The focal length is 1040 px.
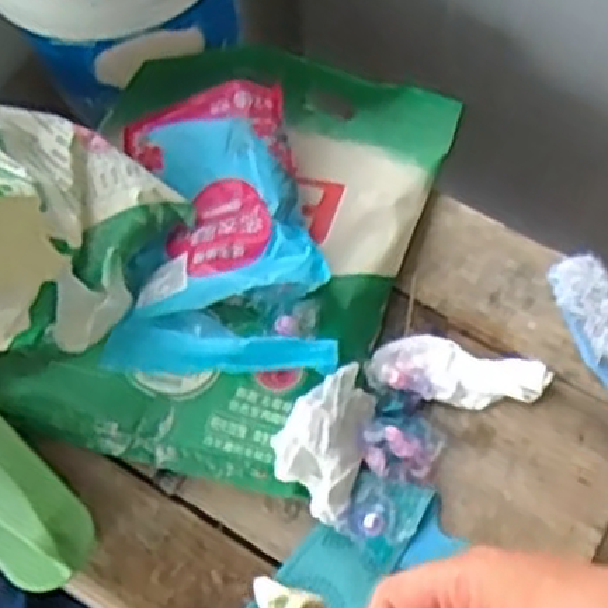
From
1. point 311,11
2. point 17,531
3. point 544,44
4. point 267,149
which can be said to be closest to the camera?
point 17,531

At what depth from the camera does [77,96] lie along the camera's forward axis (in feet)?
2.477

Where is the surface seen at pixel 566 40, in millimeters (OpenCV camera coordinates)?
(215, -216, 829)

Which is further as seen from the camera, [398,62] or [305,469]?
[398,62]

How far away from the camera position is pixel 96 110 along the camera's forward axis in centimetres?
75.6

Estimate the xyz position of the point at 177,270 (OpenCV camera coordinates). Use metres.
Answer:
(-0.081, -0.022, 0.677)

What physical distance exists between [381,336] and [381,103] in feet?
0.593

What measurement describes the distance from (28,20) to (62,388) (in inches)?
9.30

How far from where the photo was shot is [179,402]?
67.4cm

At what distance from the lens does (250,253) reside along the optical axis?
2.207ft

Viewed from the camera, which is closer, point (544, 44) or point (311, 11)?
point (544, 44)

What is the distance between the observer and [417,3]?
35.74 inches

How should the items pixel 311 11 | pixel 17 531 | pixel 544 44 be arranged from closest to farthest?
1. pixel 17 531
2. pixel 544 44
3. pixel 311 11

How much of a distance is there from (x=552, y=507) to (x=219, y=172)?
30.6 centimetres

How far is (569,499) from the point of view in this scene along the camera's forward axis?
65.8cm

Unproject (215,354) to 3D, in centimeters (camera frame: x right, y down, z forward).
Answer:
(-5.5, 3.1, 65.6)

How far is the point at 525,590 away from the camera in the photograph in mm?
399

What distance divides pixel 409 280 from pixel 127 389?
20.5 cm

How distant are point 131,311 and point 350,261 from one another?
0.150 metres

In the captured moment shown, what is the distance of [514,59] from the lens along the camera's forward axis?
0.893 metres

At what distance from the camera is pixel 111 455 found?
2.229 ft

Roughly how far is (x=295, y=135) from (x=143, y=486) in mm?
274

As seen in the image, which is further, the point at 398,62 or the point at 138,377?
the point at 398,62
